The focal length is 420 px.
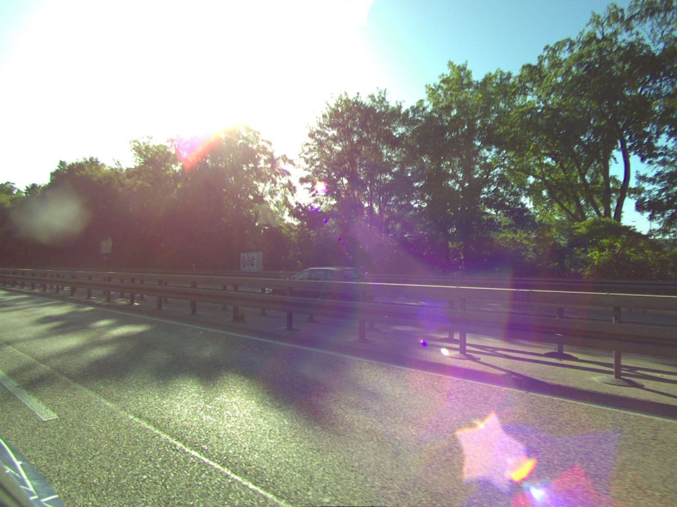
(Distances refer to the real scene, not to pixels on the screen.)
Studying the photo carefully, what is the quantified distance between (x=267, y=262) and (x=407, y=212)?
1695 centimetres

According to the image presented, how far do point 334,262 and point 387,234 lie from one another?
4.64 m

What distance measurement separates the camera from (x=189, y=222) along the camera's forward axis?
38.9m

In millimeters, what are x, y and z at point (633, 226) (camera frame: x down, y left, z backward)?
(-1208, -13498, -18945)

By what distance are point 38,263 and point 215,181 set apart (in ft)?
174

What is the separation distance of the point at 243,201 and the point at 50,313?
92.7ft

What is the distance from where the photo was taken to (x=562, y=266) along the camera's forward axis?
20.7m

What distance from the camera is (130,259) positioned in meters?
50.6

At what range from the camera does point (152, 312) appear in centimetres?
1272

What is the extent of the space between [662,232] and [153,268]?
160 ft

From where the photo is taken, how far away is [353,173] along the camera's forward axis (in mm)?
27208

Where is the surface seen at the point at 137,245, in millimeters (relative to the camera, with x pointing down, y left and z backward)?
(-941, 24255, -51667)

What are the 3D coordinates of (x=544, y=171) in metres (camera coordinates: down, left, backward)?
(-5.07, -13.10, -26.43)

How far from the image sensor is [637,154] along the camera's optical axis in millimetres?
19157

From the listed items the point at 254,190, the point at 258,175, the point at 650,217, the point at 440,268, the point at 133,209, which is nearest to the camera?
the point at 650,217

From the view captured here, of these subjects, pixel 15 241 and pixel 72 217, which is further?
pixel 15 241

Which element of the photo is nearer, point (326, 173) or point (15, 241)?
point (326, 173)

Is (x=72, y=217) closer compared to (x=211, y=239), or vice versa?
(x=211, y=239)

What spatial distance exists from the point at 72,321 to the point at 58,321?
0.35 meters

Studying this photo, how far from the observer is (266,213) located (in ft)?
128

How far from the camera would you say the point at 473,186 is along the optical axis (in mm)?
21502

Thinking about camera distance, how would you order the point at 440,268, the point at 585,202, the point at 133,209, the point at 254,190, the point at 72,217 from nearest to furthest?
the point at 440,268 → the point at 585,202 → the point at 254,190 → the point at 133,209 → the point at 72,217

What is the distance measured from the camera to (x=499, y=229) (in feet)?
72.8
